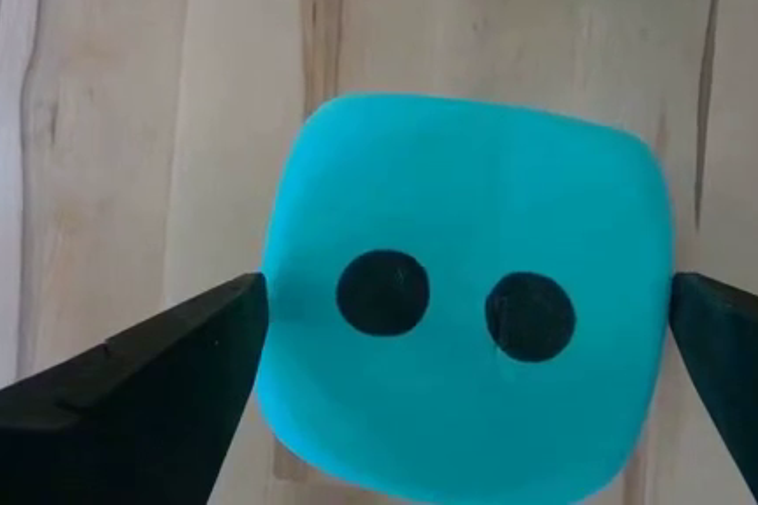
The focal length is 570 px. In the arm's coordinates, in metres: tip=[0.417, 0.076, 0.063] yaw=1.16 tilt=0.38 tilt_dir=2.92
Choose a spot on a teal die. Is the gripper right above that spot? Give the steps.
Teal die: at (467, 174)
Where the gripper would land: (473, 293)
Offset right in the image ~ -0.001 m
Offset up in the image ~ 0.022 m
Image right, in the arm's axes = (cos(yaw), sin(yaw)) = (cos(1.16), sin(1.16)) = (0.399, 0.917)
Image up, in the arm's axes = (-sin(yaw), cos(yaw)) = (-0.917, 0.399)
Move = offset right * image right + offset up * image up = -0.001 * (0.399, 0.917) + 0.022 * (-0.917, 0.399) = (-0.021, 0.008) m
Target = tip + move = (0.417, 0.076) + (-0.021, 0.008) = (0.396, 0.084) m
Length of the move = sqrt((-0.021)**2 + 0.008**2) = 0.022 m
Lined up (within 0.02 m)? 0.022 >= 0.02, so no
